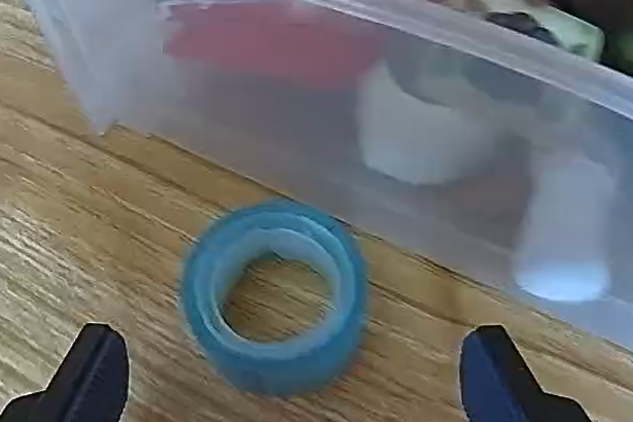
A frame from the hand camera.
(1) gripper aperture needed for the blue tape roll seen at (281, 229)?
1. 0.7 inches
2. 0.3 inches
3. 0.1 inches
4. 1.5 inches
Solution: 4
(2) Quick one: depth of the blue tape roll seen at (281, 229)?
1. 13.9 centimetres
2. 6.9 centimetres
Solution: 1
